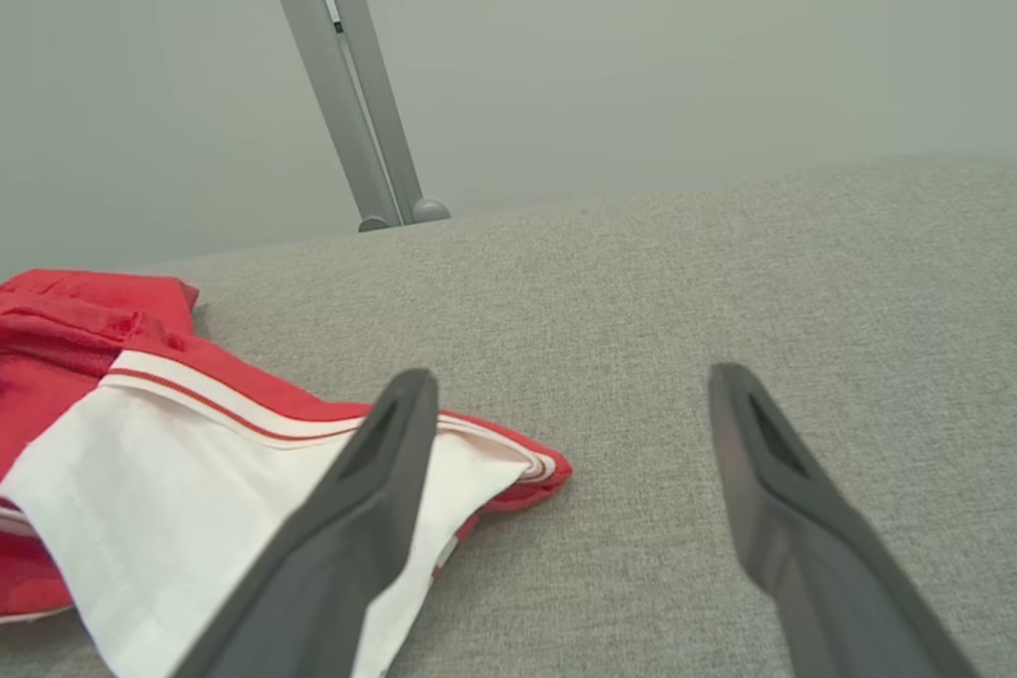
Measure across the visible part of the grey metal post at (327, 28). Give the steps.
True span ≈ 7.4 cm
Opposite edges: (295, 40), (369, 15)
Span in the image = √((369 - 295)² + (40 - 15)²) = 78 px
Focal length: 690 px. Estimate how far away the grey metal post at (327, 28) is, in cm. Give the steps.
Distance from the camera = focal length × true span / span in the image = 690 × 7.4 / 78 = 65.5 cm
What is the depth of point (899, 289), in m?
0.30
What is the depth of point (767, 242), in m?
0.35
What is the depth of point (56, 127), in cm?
69.3
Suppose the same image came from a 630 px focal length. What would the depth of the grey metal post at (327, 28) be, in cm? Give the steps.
Distance from the camera = focal length × true span / span in the image = 630 × 7.4 / 78 = 59.8 cm
